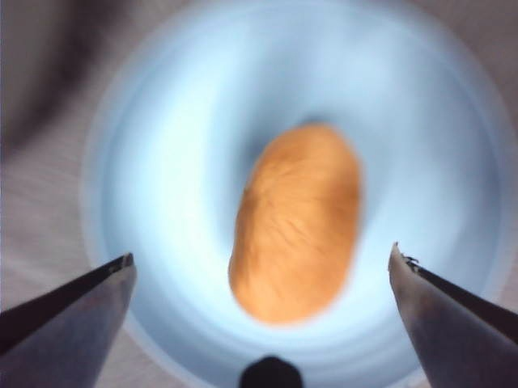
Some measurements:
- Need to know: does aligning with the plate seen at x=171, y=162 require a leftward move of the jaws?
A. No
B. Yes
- B.
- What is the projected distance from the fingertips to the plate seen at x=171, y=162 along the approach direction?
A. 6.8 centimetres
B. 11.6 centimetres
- A.
